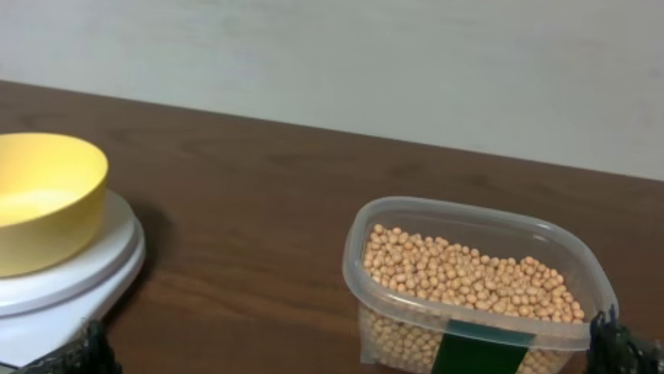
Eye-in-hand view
What distance is the surface at column 356, row 355 from the camera at? (in meters)
0.299 m.
Can you tell me whether the surface at column 422, row 367 or the surface at column 260, row 147 is closer to the camera?
The surface at column 422, row 367.
For the surface at column 513, row 5 and the surface at column 125, row 274, whose distance to the camera is larger?
The surface at column 513, row 5.
Please give distance of the surface at column 422, row 367 from the surface at column 54, row 128. (in meters)
0.501 m.
What depth does the camera see the surface at column 15, row 120 at? (in meters)
0.572 m.
how far away is the surface at column 54, row 128 from the camera in this shot
(in meters)
0.556 m.
How far apart, point to point, are the surface at column 260, row 147 and the surface at column 15, row 120? (in meters)
0.300 m.
